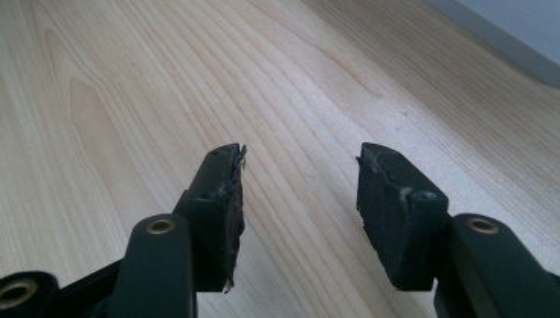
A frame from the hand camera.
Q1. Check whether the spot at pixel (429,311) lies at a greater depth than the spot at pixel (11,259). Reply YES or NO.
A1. NO

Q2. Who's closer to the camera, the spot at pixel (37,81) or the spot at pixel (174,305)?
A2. spot at pixel (174,305)

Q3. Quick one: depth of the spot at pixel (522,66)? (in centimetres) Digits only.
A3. 13.9

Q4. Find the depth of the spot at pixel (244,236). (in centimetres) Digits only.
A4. 15.1

